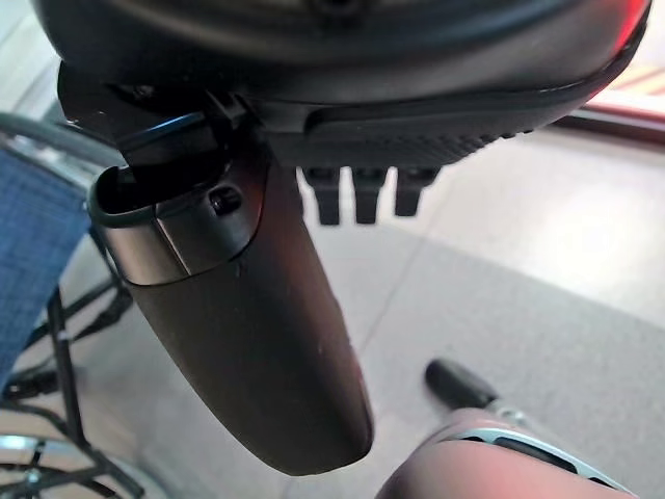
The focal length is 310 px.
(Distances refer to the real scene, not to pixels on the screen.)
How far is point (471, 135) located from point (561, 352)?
0.650m

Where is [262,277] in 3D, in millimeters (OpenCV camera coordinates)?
(-14, 4, 65)

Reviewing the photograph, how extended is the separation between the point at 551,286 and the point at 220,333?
66.4 cm

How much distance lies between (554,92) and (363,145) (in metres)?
0.035

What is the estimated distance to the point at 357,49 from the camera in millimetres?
45

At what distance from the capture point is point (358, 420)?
0.092m

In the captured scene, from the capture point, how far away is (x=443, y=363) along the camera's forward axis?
0.597 meters

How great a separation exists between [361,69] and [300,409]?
0.074 meters

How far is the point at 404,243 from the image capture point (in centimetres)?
67.5

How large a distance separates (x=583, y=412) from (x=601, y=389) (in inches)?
1.92

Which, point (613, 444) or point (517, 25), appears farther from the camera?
point (613, 444)

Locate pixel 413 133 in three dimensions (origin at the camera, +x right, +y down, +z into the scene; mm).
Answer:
(16, -25, 62)

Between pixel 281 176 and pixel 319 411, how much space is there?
0.194 ft

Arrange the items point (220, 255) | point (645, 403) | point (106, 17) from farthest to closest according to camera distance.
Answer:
1. point (645, 403)
2. point (220, 255)
3. point (106, 17)

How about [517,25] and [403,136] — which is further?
[403,136]

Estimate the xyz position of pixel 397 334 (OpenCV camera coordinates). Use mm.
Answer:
(140, 158, 668)

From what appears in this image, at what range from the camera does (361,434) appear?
0.307 feet

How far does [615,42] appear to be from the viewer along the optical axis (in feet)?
0.154

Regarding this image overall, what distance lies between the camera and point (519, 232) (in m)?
0.596

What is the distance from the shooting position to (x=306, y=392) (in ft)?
0.254

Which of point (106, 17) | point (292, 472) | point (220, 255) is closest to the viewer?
point (106, 17)

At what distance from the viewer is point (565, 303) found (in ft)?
1.856

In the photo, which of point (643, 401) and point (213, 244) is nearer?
point (213, 244)
